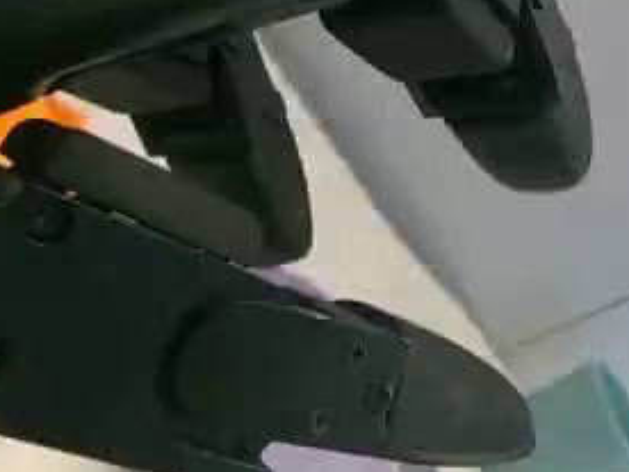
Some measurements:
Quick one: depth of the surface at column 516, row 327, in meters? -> 0.665m
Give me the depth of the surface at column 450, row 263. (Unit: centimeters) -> 65.5cm
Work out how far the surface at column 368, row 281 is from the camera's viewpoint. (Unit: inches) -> 22.4in
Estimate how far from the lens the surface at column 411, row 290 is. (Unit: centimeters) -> 61.6cm
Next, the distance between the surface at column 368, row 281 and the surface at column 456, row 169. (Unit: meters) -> 0.109m
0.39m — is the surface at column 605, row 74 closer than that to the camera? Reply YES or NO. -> NO
